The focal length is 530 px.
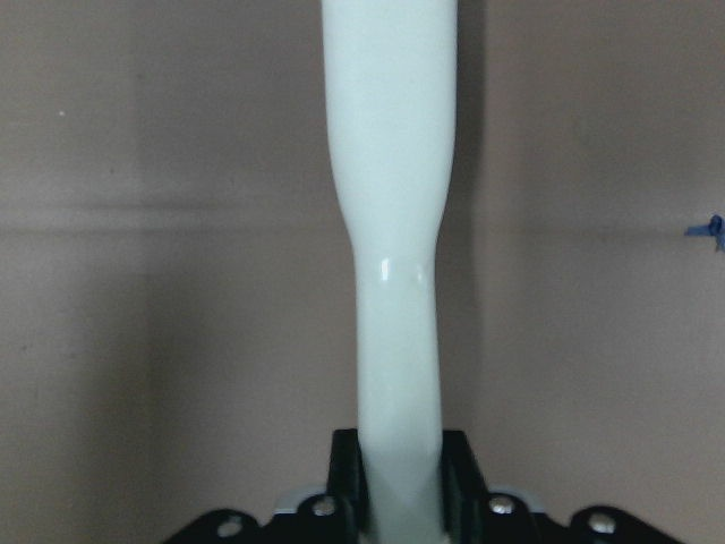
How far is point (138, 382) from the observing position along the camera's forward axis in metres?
0.229

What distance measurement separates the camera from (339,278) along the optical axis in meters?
0.230

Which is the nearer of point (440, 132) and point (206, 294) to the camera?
point (440, 132)

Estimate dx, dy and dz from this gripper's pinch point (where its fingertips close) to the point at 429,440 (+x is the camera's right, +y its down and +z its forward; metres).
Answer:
(0.005, -0.011, -0.014)

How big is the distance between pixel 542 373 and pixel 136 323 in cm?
18.2

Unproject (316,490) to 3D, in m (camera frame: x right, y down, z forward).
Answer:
(-0.011, 0.051, 0.123)

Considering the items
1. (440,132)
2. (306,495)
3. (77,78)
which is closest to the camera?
(306,495)

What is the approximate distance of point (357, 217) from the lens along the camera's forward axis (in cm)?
16.5

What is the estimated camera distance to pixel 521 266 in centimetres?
23.5

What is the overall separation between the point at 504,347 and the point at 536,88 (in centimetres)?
11.5

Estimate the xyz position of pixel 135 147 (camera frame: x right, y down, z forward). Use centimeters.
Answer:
(-9.6, -5.3, 22.0)

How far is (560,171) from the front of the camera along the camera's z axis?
0.762ft

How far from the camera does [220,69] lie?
21.9 cm

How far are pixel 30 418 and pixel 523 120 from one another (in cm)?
25.1

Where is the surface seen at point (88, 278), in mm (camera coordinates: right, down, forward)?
(-118, 2, 224)

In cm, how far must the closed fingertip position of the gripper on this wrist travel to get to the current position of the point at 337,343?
8.2

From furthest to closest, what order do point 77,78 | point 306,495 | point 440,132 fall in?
point 77,78
point 440,132
point 306,495

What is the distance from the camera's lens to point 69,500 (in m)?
0.232

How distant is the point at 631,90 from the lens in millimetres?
231

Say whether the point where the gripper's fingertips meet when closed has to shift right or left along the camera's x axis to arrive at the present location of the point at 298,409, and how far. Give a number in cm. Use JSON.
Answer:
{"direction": "left", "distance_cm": 4.2}

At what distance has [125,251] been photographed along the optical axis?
224 mm

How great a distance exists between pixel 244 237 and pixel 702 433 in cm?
23.2

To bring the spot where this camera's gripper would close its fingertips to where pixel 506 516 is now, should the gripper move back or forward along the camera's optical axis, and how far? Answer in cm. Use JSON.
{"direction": "back", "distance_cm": 5.1}

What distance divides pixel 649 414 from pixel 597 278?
7.0 cm

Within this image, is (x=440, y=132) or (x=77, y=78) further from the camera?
(x=77, y=78)

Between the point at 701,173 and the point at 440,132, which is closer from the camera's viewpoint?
the point at 440,132

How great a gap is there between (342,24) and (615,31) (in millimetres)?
134
